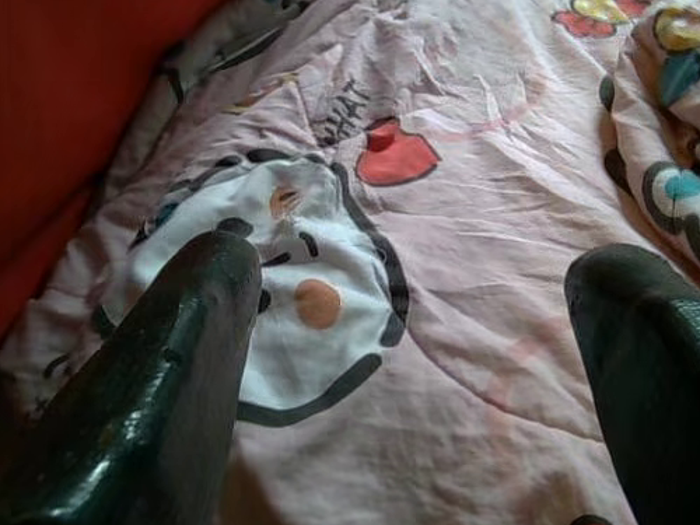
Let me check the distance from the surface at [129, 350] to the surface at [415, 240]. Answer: 283 millimetres.
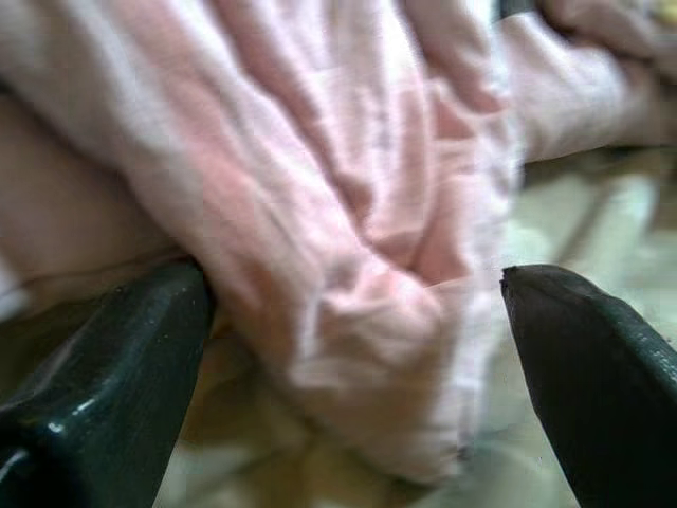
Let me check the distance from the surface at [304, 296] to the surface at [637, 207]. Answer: 179 millimetres.
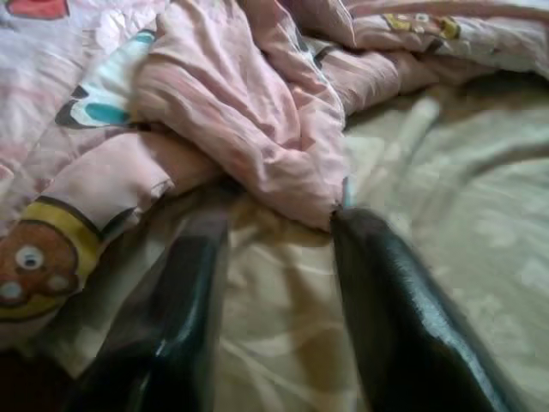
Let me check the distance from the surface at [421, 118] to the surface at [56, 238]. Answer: 313 millimetres.
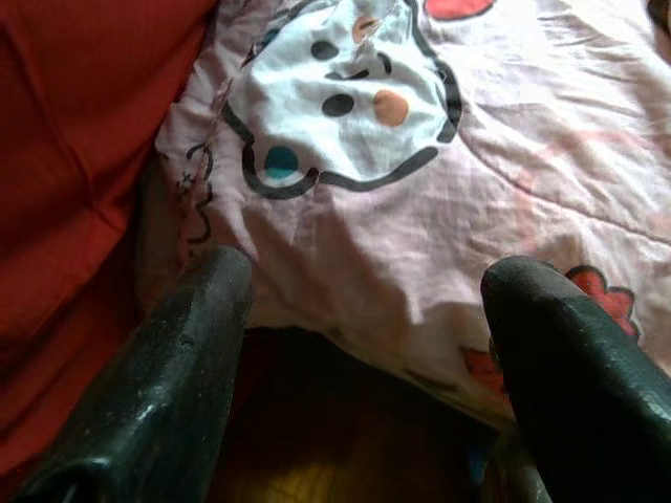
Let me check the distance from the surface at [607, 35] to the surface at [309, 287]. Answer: 287 millimetres.
